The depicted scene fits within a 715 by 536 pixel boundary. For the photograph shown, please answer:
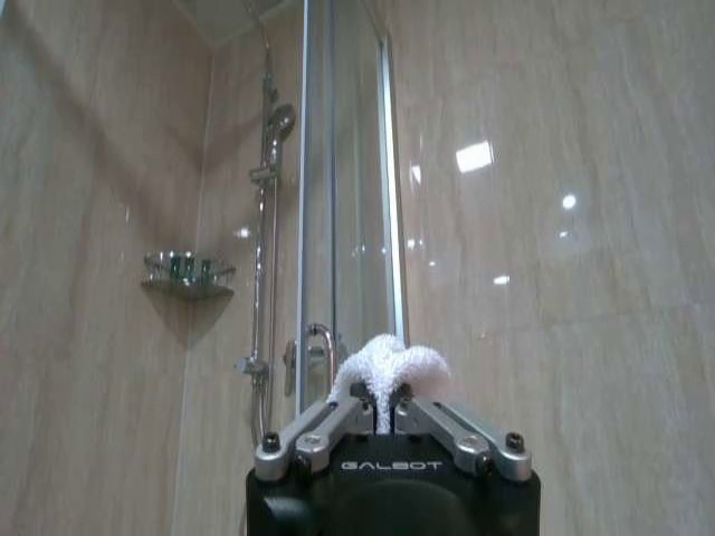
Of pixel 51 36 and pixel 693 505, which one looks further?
pixel 51 36

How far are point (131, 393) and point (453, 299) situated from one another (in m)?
1.030

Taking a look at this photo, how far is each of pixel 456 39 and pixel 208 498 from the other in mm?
1390

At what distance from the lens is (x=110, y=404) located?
1.096 meters

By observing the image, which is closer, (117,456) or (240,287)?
(117,456)

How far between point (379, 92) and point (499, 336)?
704 mm

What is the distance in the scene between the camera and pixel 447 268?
103.9 centimetres

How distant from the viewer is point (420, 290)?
1.057m

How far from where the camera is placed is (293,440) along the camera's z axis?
0.134m

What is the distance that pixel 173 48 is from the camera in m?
1.492

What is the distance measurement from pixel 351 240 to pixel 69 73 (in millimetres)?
1009

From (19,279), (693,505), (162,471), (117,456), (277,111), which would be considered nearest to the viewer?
(693,505)

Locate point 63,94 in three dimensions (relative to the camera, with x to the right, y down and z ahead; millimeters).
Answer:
(-901, -400, 1100)

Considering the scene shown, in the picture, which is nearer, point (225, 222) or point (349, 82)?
point (349, 82)

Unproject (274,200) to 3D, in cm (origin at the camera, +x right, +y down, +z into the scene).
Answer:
(-31.3, -19.3, 132.8)

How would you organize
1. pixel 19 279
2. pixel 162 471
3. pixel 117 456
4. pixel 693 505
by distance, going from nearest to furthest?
pixel 693 505, pixel 19 279, pixel 117 456, pixel 162 471

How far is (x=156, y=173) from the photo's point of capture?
4.418 feet

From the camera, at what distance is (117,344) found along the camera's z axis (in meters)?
1.140

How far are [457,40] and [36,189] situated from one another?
1.291 meters

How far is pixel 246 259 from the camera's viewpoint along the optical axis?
1342 mm

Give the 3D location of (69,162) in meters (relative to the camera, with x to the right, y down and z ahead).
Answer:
(-0.874, -0.243, 1.089)

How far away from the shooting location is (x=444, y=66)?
1183 mm

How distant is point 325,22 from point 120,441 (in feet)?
3.584
